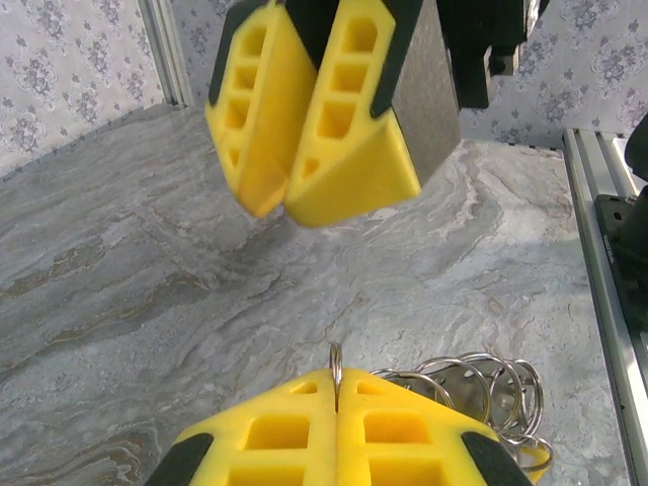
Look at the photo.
Judging by eye, point (x=557, y=219) is 43 centimeters from the camera.
The estimated distance from point (x=261, y=285) to point (x=203, y=72) is 60 centimeters.
Point (x=111, y=95) and point (x=557, y=219) are 72 centimeters apart.
Looking at point (x=422, y=35) and point (x=203, y=72), the camera sits closer to point (x=422, y=35).
The distance from the camera to point (x=261, y=285) is 36 centimeters.
The range from the camera to point (x=324, y=363) is 30 centimeters.
